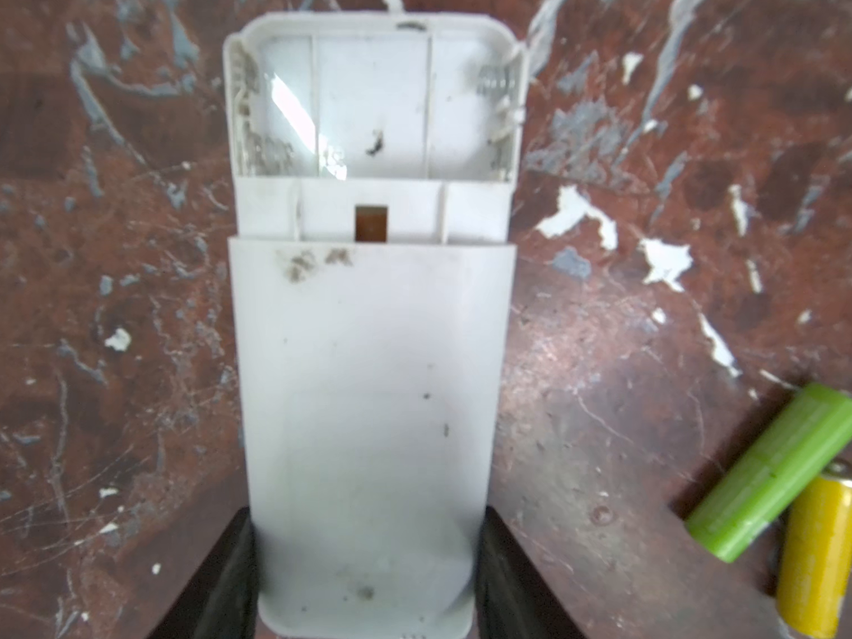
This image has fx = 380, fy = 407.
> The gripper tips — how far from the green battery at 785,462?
9.6 centimetres.
